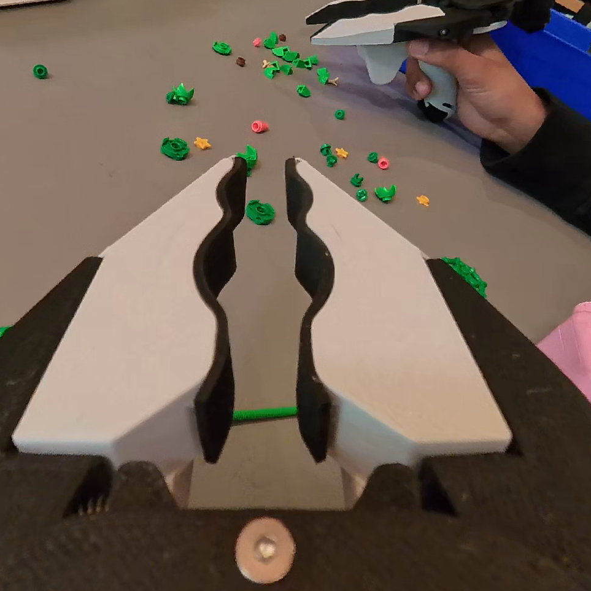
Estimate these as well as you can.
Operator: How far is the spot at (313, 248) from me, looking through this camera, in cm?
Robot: Around 10.2 centimetres
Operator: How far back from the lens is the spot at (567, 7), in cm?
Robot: Around 140.3 centimetres
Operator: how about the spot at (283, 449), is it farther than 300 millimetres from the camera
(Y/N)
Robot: N
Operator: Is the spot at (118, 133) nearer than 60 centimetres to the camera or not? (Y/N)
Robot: Y
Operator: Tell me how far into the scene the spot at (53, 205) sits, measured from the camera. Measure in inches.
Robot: Around 8.5 inches
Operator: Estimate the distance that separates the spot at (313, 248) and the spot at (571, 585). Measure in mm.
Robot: Around 64 millimetres
